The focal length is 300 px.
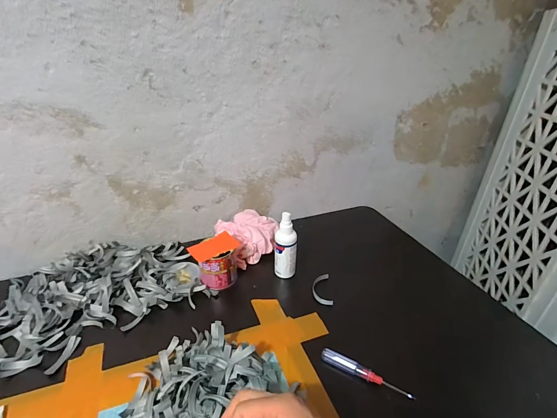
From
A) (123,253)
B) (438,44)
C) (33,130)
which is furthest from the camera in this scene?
(438,44)

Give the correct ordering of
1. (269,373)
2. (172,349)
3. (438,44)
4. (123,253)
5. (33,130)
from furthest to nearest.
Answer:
(438,44) > (123,253) > (33,130) > (172,349) > (269,373)

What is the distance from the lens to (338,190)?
76.6 cm

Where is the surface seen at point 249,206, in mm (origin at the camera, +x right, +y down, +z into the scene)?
(-65, -5, 671)

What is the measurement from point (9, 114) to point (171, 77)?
239mm

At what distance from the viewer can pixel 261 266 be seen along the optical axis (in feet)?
1.918

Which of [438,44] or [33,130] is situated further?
[438,44]

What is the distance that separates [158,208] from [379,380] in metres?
0.481

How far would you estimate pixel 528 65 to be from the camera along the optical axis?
2.243 feet

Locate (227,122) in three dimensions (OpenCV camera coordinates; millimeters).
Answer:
(-96, -164, 568)

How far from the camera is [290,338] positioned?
0.446 meters

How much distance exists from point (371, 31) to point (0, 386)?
32.03 inches

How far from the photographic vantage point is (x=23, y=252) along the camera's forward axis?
1.777 feet

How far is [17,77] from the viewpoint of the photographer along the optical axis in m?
0.428

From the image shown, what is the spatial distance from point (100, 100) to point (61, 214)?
0.220 metres

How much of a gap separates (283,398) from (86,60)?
521 millimetres

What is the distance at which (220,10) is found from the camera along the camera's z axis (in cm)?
48.1

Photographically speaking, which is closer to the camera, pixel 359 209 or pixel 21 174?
pixel 21 174

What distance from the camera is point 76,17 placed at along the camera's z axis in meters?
0.421

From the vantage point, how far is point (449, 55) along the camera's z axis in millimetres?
688

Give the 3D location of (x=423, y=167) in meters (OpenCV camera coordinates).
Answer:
(0.406, -0.116, 0.835)

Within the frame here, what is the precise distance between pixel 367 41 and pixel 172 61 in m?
0.379

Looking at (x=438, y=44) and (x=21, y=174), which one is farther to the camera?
(x=438, y=44)
